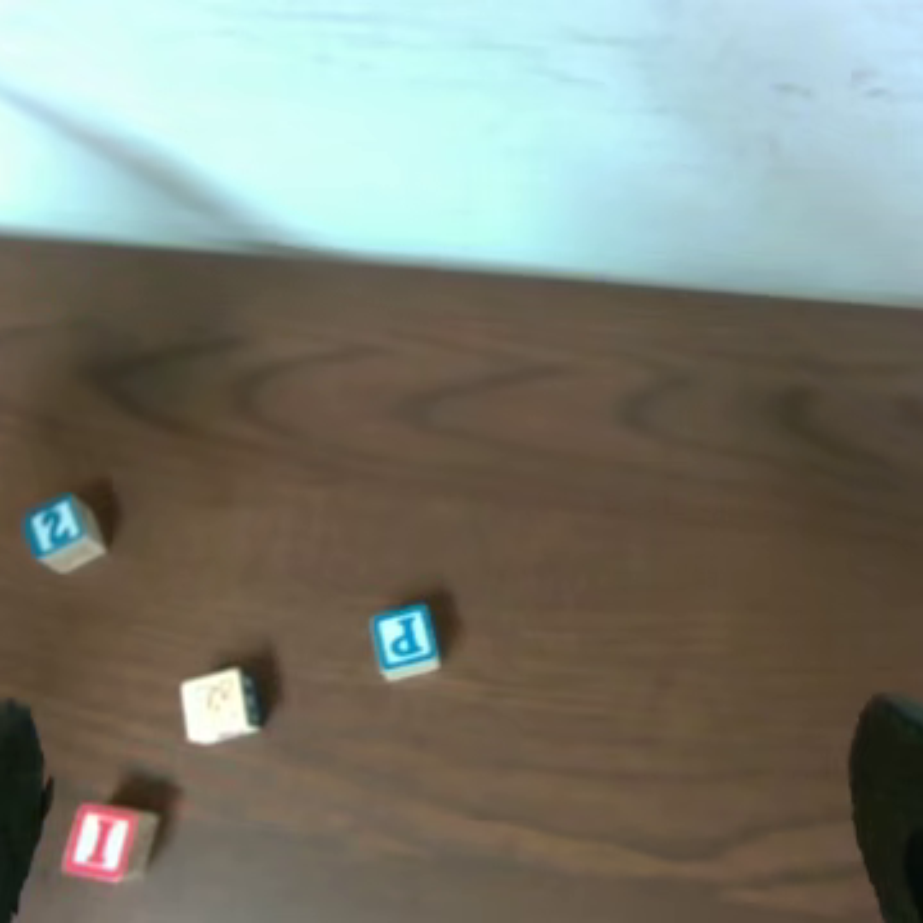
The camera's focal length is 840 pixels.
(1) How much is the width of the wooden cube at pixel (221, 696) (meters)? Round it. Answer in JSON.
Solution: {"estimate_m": 0.04}
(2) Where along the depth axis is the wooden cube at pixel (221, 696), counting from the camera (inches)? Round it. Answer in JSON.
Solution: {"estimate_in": 17}
